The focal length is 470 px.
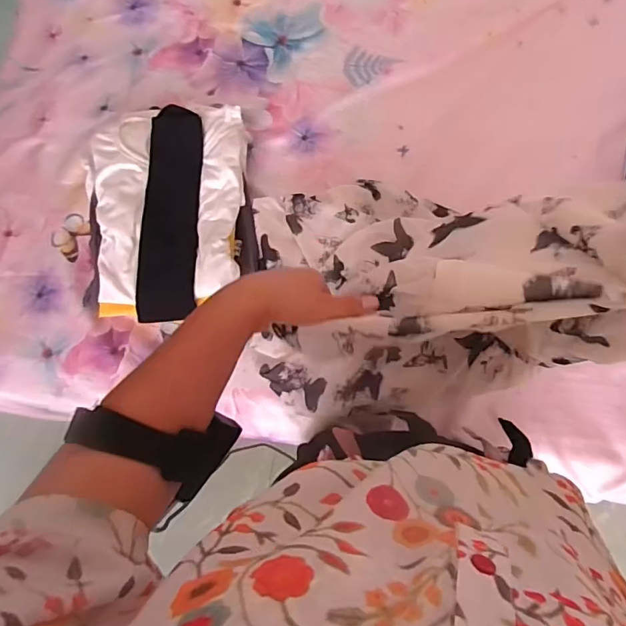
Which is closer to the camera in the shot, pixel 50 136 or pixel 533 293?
pixel 533 293

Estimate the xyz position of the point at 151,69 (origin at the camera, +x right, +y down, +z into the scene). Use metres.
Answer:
(-0.309, -0.474, 0.914)

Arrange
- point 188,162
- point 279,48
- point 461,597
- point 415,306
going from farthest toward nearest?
point 279,48, point 188,162, point 415,306, point 461,597

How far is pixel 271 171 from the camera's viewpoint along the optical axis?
2.800ft

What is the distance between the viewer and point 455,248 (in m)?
0.522

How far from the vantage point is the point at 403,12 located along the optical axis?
876 millimetres

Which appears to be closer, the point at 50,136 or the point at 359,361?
the point at 359,361

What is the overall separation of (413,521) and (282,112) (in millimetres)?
790

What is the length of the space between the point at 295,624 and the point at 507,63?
95.6 cm

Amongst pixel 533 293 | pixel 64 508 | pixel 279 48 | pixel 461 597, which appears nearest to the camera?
pixel 461 597

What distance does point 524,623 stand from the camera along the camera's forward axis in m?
0.188

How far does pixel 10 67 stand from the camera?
955 millimetres

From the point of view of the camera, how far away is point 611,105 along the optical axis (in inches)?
31.35

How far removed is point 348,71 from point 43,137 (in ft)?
1.908

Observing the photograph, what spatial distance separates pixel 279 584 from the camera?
0.202 metres

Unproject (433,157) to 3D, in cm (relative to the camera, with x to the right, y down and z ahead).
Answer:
(22.4, -28.9, 83.8)

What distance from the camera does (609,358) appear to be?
43.9 centimetres

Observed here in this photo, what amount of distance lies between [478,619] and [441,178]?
75.9 centimetres

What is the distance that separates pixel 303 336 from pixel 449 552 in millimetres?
241

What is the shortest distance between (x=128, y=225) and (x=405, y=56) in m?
0.599

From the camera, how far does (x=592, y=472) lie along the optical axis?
2.428 ft

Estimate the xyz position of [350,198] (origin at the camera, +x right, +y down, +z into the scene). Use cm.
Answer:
(6.4, -19.1, 76.4)

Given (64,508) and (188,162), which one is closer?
(64,508)
